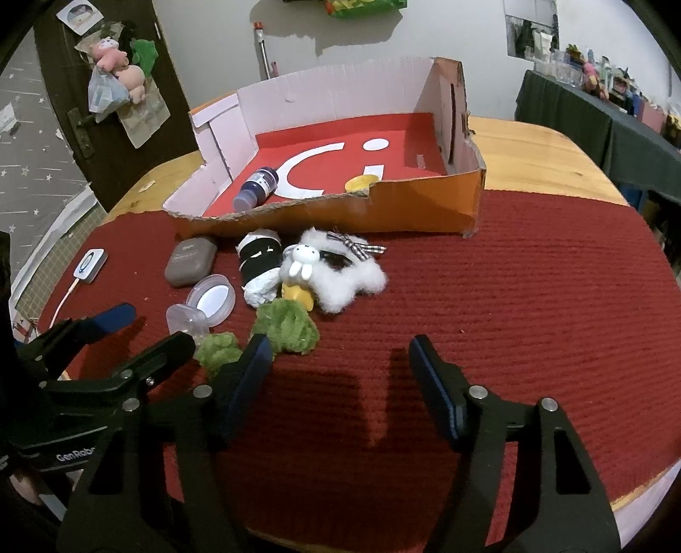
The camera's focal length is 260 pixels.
straight-line distance the spot at (404,145) to the red mat located at (531,277):
0.214 m
farther of the red mat located at (531,277) and the spot at (404,145):
the spot at (404,145)
the spot at (289,309) depth (from camera):
0.136 m
the spot at (545,309) z distance from camera:
0.126 m
